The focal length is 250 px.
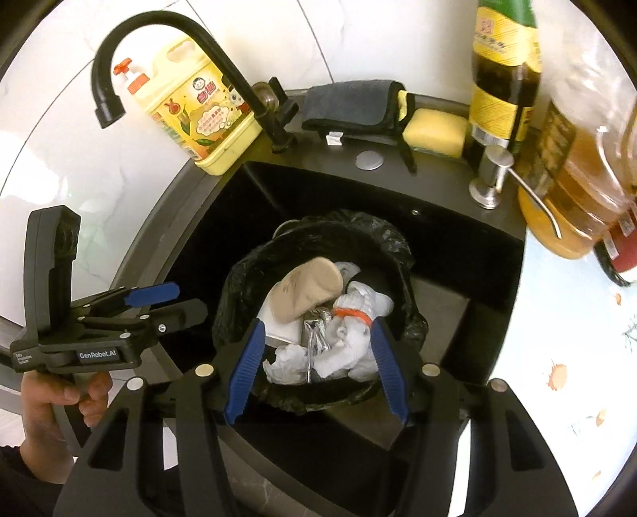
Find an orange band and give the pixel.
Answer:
(346, 312)

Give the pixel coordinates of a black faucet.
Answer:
(211, 48)

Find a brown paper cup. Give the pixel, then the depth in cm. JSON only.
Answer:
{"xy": [307, 288], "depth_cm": 28.9}

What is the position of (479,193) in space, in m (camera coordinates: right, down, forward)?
(0.165, -0.071, 0.198)

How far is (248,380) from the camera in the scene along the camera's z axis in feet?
0.29

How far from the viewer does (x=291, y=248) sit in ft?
1.20

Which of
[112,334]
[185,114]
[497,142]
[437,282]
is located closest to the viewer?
[112,334]

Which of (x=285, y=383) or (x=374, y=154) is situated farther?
(x=285, y=383)

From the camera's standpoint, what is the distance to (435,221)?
241mm

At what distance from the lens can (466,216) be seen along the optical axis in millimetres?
204

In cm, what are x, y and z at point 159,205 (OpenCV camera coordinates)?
(-26.2, -9.8, 34.1)

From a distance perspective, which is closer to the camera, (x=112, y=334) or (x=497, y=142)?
(x=112, y=334)

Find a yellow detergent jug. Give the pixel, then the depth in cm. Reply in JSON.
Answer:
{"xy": [199, 115], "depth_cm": 27.1}

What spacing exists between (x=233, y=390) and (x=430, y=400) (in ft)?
0.21

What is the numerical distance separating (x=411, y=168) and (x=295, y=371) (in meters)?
0.28

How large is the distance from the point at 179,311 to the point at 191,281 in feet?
0.78

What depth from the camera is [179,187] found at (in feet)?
1.16

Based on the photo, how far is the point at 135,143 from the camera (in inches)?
10.37

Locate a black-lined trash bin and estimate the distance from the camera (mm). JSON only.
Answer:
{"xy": [239, 286], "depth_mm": 325}

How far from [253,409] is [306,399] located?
0.07 m

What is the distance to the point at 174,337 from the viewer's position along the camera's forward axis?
30.1cm

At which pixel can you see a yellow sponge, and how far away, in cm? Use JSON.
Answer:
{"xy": [436, 131], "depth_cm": 22.1}

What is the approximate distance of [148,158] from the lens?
295 mm
